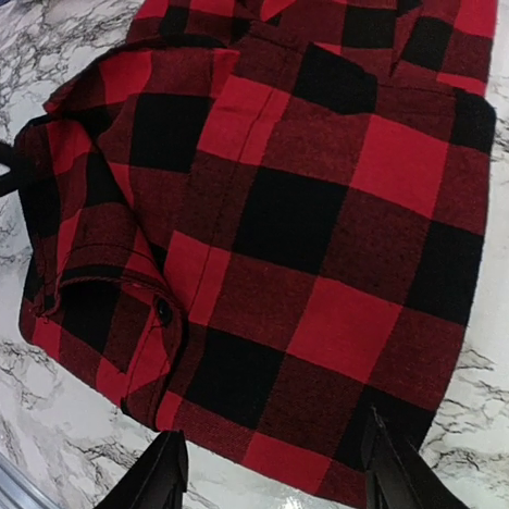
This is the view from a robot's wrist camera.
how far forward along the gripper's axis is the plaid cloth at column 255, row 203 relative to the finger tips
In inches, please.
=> About 3.7 in
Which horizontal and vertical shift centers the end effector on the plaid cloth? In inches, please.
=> 0.1 in left, 1.5 in up
